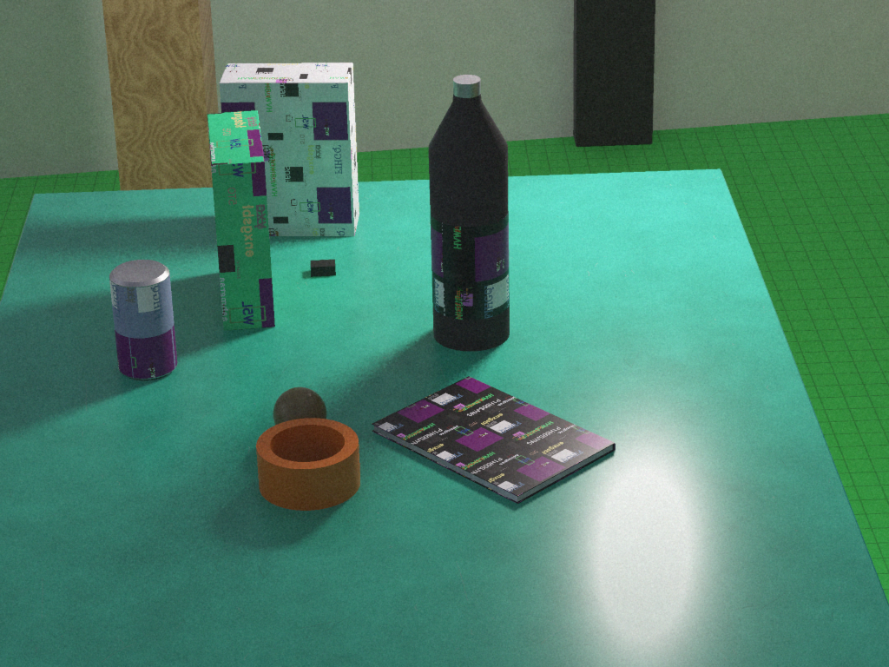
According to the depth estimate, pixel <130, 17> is 4.00 m from the camera.
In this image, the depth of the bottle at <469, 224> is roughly 2.45 m.
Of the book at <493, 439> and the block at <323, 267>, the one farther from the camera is the block.
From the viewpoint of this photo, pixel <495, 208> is 2.45 m away.
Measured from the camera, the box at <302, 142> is 2.75 m away.
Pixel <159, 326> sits 2.45 m from the camera.
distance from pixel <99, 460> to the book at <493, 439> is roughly 0.41 m
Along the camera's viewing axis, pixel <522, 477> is 2.25 m out.
